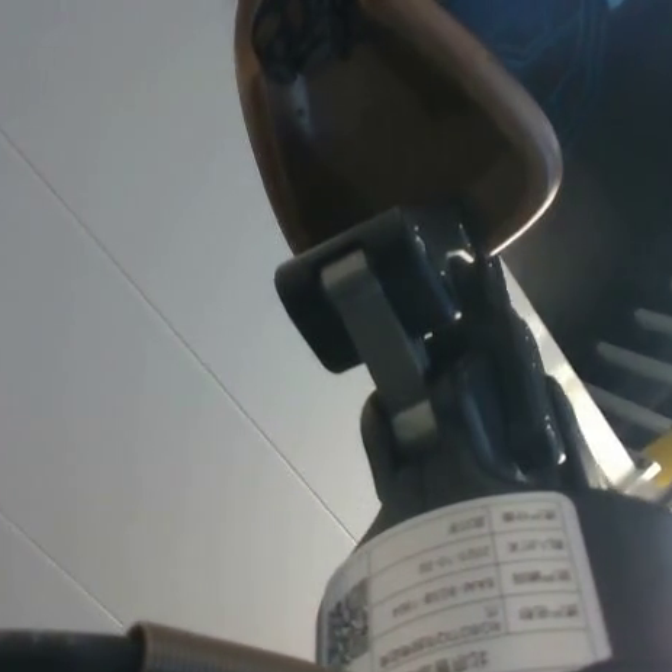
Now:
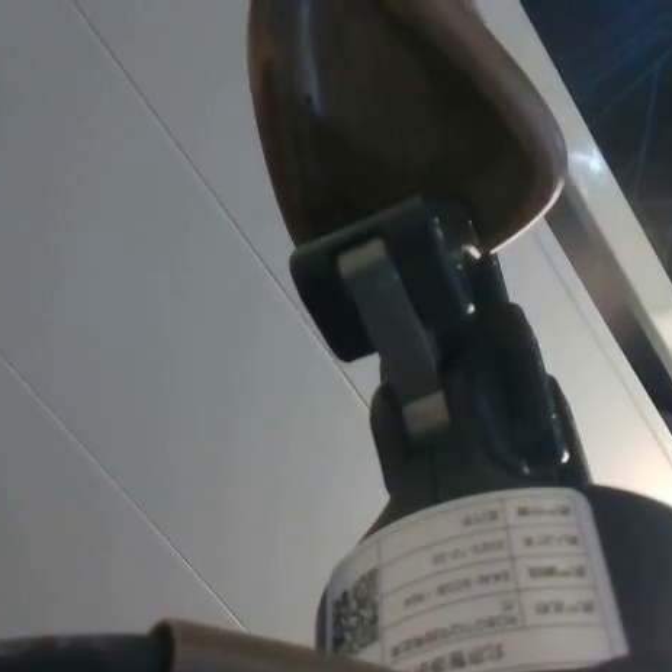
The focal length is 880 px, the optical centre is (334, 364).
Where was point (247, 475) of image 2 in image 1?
[144, 502]
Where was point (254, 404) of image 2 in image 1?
[146, 432]
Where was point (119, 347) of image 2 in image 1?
[7, 389]
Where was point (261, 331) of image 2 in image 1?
[148, 362]
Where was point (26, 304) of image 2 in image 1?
out of view
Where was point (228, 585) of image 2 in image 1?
[134, 612]
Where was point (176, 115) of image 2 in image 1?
[48, 163]
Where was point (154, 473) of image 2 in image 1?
[52, 510]
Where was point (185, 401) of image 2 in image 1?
[77, 436]
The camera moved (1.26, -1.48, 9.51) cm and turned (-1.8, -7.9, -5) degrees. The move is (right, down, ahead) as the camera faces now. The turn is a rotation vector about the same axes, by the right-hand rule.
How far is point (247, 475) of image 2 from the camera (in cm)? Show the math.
Match in image 1: (144, 502)
Lens distortion: small
Without the rotation = (144, 502) rotated by (1.8, 7.9, 5) degrees = (259, 460)
Disparity in y = 460 - 475 = -15 px
Pixels from centre = 460 - 364 = 96 px
Depth = (focal length * move down - pixels from centre * move ahead) / disparity = (880 * (-1.48) - 96 * 9.51) / (-15) = (-1302.4 - 912.96) / (-15) = -2215.36 / (-15) = 147.7 cm
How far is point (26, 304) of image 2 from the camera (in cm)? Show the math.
Match in image 1: out of view, so can't triangulate
Estimated depth ≈ 129.7 cm
